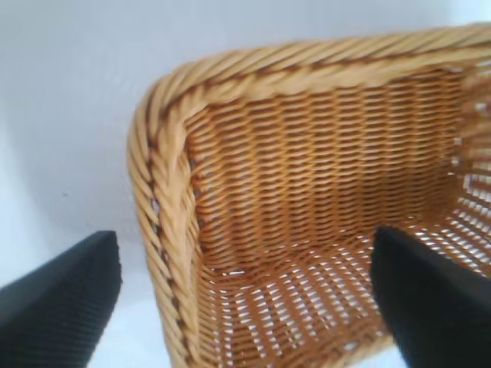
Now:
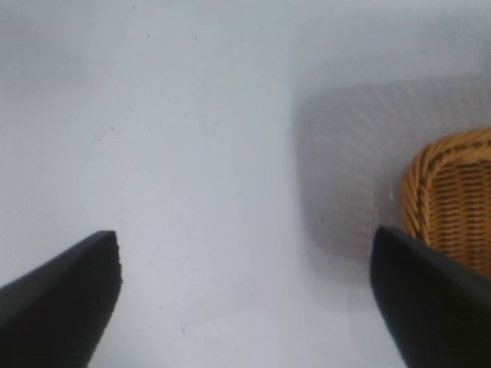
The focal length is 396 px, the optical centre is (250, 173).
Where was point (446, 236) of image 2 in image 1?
[237, 205]
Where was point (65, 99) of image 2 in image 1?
out of view
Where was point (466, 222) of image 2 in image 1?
[261, 186]
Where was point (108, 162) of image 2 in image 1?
out of view
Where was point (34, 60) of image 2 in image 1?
out of view
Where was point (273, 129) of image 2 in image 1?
out of view
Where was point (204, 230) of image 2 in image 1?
out of view
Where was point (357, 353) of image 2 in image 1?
[136, 355]
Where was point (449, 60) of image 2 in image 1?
out of view
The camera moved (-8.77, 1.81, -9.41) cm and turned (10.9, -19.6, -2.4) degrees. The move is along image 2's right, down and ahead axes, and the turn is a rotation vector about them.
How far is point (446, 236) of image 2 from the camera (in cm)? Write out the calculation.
In image 1: (237, 205)
Lens distortion: small
Corrected for the turn = (237, 205) rotated by (-10.9, 19.6, 2.4) degrees = (376, 290)
Parallax in x = 376 - 446 = -70 px
Pixels from centre = 376 - 250 = 126 px
Depth = (focal length * move right - pixels from centre * move ahead) / parallax = (396 * (-8.77) - 126 * (-9.41)) / (-70) = (-3472.92 - (-1185.66)) / (-70) = -2287.26 / (-70) = 32.7 cm
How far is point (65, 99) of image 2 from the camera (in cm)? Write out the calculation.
In image 1: out of view, so can't triangulate
Depth ~ 31.6 cm
